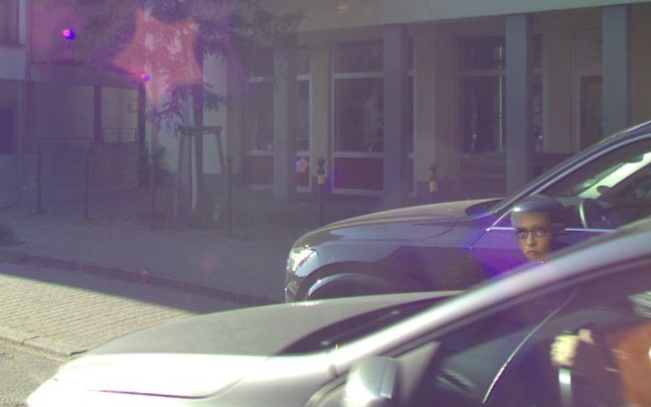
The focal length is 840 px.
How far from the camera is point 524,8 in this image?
39.8 ft

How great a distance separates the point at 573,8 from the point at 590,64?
6.40 feet

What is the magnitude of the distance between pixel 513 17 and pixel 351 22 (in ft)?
8.46

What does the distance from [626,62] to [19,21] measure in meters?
13.6

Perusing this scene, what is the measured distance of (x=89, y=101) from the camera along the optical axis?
23.5 m

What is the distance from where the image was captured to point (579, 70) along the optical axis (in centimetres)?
1392

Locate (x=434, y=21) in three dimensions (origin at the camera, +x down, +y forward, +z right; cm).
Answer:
(-274, 1314, 165)

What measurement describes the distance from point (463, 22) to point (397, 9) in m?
2.03

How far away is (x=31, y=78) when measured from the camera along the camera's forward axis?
63.4 feet

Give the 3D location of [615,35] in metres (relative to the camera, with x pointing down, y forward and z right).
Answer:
(-2.58, 13.62, 4.48)

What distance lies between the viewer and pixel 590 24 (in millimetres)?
13743

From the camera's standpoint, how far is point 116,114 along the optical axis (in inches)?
970

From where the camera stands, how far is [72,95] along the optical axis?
74.8 feet

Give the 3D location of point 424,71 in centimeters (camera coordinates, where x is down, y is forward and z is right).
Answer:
(-217, 1432, 163)

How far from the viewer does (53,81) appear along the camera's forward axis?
19.8m

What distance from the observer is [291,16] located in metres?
14.0
